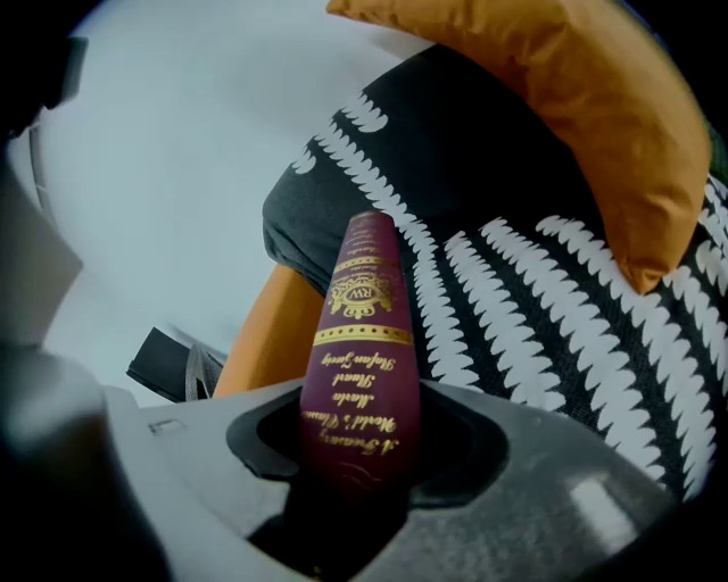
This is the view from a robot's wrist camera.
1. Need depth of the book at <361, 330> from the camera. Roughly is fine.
The distance between the lens and the book at <361, 330> is 9 cm.
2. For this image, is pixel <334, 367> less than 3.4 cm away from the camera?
No
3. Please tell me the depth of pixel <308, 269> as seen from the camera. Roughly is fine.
The z-distance from the camera to pixel <308, 269> is 33 cm.
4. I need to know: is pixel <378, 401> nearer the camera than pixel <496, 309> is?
Yes
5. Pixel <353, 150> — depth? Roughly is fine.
Pixel <353, 150> is at a depth of 22 cm.
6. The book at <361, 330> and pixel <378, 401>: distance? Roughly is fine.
The actual distance between the book at <361, 330> and pixel <378, 401> is close to 4 cm.
